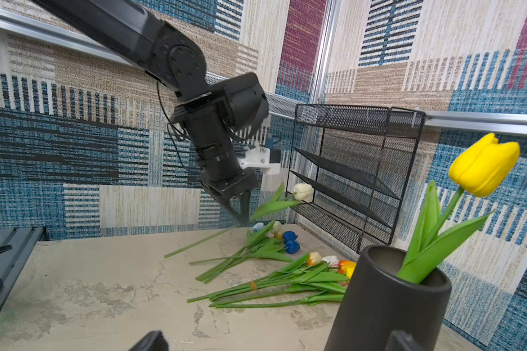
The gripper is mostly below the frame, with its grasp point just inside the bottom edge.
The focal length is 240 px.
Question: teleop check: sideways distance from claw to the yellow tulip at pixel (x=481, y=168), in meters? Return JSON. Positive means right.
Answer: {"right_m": 0.155}

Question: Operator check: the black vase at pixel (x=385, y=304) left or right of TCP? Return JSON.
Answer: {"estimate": "right"}

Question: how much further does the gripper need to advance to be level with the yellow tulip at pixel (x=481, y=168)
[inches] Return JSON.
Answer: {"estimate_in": 4.4}

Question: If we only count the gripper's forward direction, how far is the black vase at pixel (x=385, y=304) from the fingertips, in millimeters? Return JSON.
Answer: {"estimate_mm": 74}

